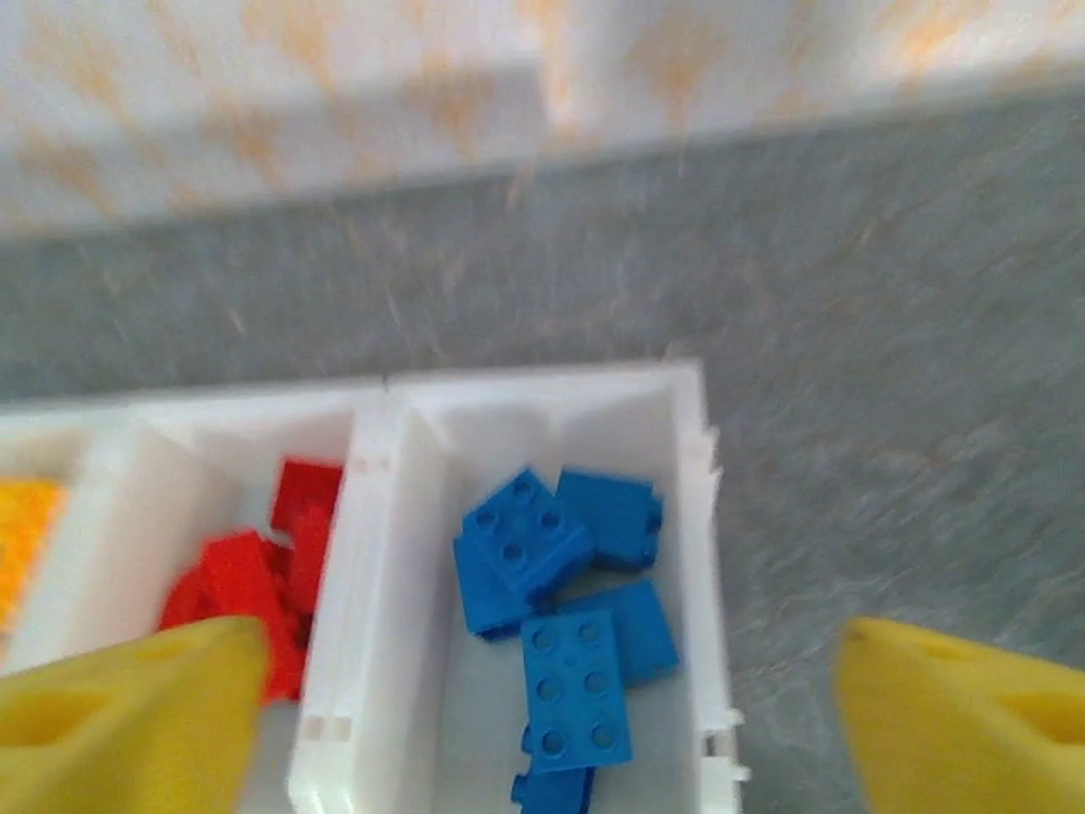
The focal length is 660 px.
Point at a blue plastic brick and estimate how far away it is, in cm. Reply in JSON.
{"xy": [578, 719], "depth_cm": 22.0}
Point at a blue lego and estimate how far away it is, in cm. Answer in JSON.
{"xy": [646, 645], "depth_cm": 24.1}
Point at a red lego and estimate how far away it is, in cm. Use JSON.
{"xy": [307, 482], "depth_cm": 30.1}
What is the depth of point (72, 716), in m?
0.069
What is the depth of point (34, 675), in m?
0.073
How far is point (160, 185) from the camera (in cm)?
47.8
